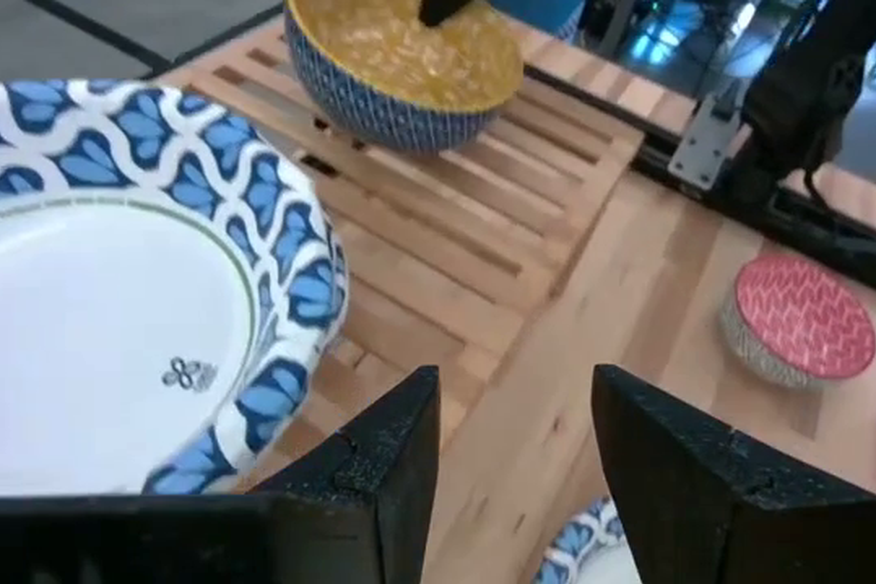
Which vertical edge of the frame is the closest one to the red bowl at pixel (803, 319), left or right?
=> Right.
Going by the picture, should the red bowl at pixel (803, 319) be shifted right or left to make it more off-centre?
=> Right.
